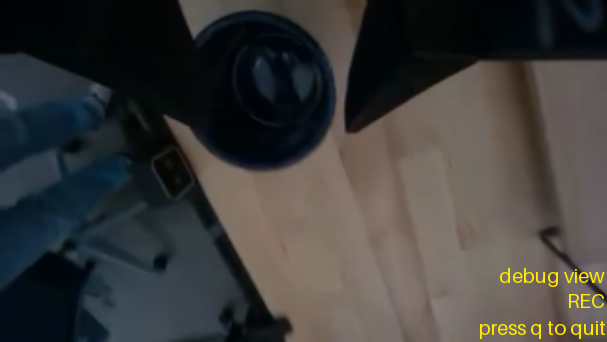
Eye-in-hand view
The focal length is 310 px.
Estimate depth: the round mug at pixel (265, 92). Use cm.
roughly 28.5 centimetres

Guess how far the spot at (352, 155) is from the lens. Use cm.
roughly 30.2 centimetres

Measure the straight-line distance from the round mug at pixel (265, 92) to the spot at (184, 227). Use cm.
roughly 118.2 centimetres

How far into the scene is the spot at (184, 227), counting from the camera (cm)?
roughly 131.9 centimetres

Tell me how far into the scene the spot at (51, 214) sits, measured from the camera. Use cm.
roughly 80.5 centimetres

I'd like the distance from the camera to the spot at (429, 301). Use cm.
roughly 36.8 centimetres

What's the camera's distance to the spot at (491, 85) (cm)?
roughly 26.4 centimetres

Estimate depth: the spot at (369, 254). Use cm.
roughly 34.7 centimetres

